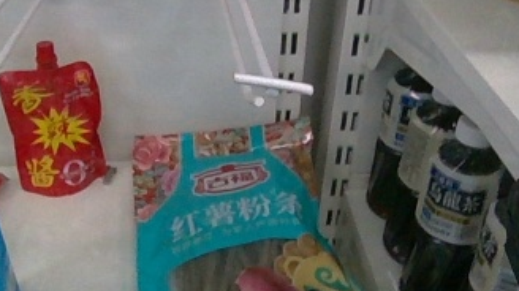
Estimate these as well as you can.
(1) Is the red pouch located at (51, 102) thinner than 39 millimeters in width? (yes/no)
Solution: No
(2) Which way, right or left, should the red pouch located at (51, 102) be shifted to be centred horizontally in the image?
Solution: right
